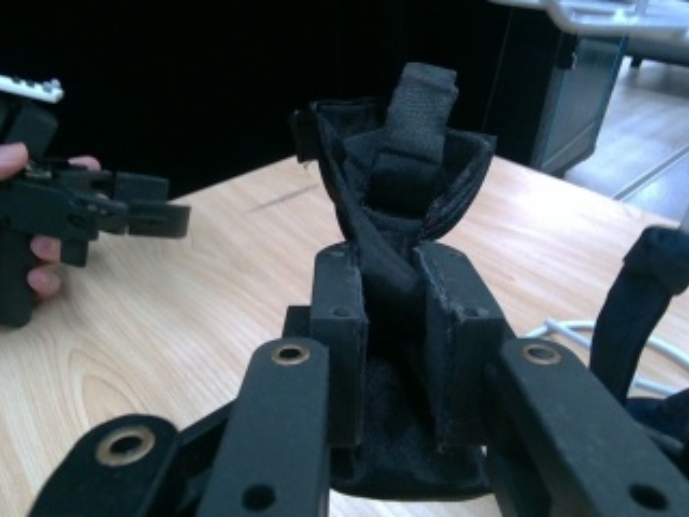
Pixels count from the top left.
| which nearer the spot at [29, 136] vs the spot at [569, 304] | the spot at [29, 136] |
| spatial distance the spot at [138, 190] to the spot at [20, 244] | 0.095 metres |
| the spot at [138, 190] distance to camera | 0.373 metres |
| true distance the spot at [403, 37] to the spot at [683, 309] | 1.188 metres |
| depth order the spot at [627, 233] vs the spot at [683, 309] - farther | the spot at [627, 233] |
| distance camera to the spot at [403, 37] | 1.316 metres |
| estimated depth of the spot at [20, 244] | 0.304 metres |
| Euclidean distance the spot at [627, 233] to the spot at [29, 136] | 0.462 metres |
